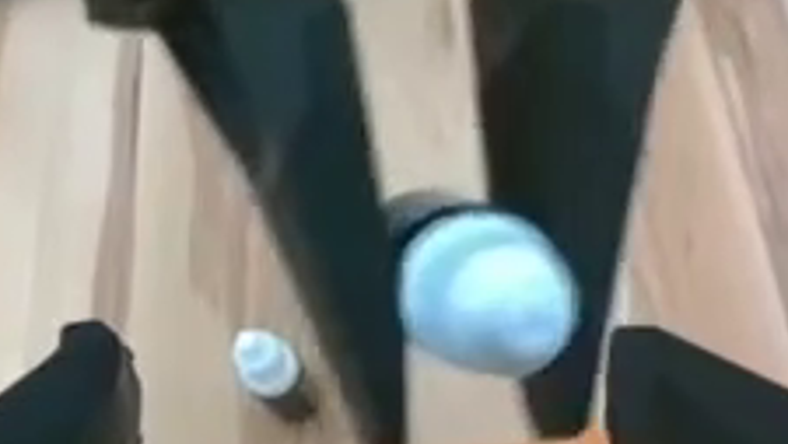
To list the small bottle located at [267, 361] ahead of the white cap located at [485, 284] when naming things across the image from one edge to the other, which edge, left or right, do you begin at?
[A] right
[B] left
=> B
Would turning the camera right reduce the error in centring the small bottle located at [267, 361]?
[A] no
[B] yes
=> A
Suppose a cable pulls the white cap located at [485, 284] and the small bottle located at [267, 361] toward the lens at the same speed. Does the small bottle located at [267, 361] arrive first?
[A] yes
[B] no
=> B
